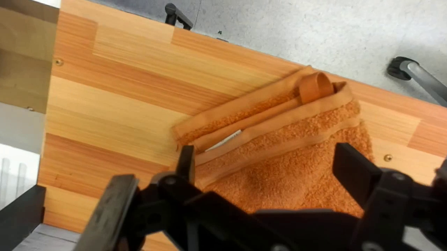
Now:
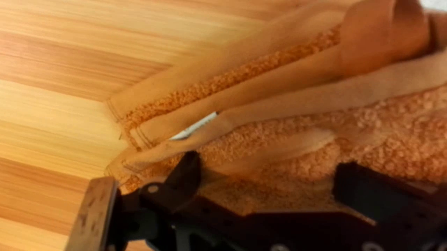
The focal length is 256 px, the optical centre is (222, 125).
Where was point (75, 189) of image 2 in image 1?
[149, 173]
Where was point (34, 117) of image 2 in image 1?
[133, 121]
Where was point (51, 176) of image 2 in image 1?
[133, 163]
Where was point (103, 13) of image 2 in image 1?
[201, 65]
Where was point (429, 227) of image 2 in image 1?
on the gripper
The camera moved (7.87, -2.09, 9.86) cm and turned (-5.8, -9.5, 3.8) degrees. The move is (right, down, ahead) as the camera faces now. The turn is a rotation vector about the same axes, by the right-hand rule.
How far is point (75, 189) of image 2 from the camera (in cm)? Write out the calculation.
Same point in image 1: (149, 173)
Lens distortion: small
Without the rotation = (149, 173) rotated by (5.8, 9.5, -3.8) degrees = (196, 149)
Shift in x = 196 - 75 = 121 px
Pixels from centre = 196 - 222 = -26 px
Depth = (focal length * move right - pixels from centre * move ahead) / shift = (256 * 7.87 - (-26) * 9.86) / 121 = (2014.72 - (-256.36)) / 121 = 2271.08 / 121 = 18.8 cm
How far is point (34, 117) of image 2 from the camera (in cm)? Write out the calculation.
Same point in image 1: (133, 121)
Lens distortion: small
Without the rotation = (133, 121) rotated by (5.8, 9.5, -3.8) degrees = (177, 100)
Shift in x = 177 - 34 = 143 px
Pixels from centre = 177 - 222 = -45 px
Depth = (focal length * move right - pixels from centre * move ahead) / shift = (256 * 7.87 - (-45) * 9.86) / 143 = (2014.72 - (-443.7)) / 143 = 2458.42 / 143 = 17.2 cm
